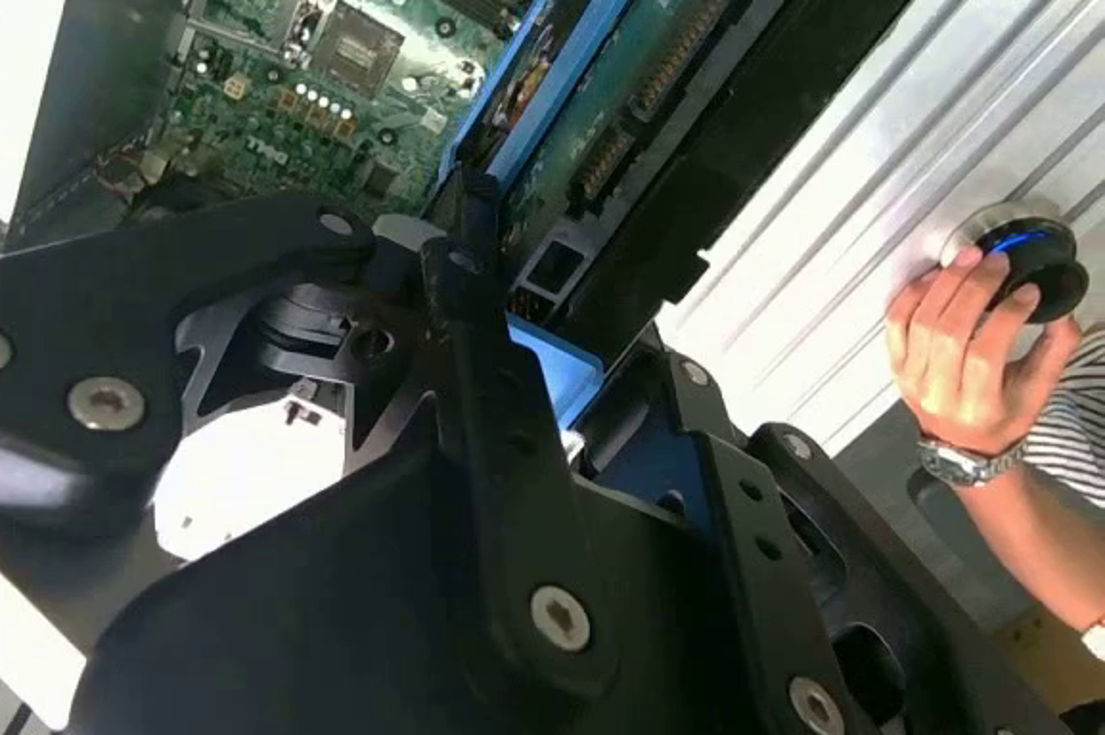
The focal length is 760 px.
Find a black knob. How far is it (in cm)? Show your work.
Pixel: (1029, 259)
Edge pixels: (1021, 219), (1047, 321)
Apparent size = sqrt((1047 - 1021)^2 + (321 - 219)^2) = 105 px
Actual size ≈ 6.3 cm
Depth = focal length * actual size / apparent size = 760 * 6.3 / 105 = 45.6 cm
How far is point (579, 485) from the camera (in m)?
0.092
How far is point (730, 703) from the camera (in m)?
0.072
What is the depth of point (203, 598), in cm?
6.1
